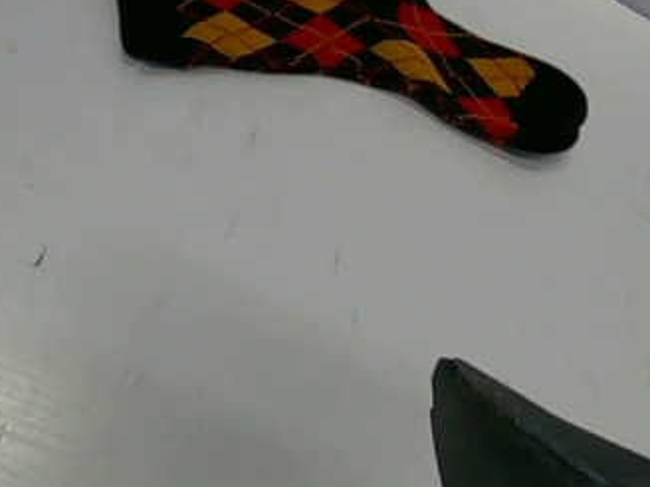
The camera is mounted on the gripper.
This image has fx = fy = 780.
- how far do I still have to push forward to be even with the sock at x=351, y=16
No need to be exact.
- 358mm
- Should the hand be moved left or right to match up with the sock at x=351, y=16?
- Right
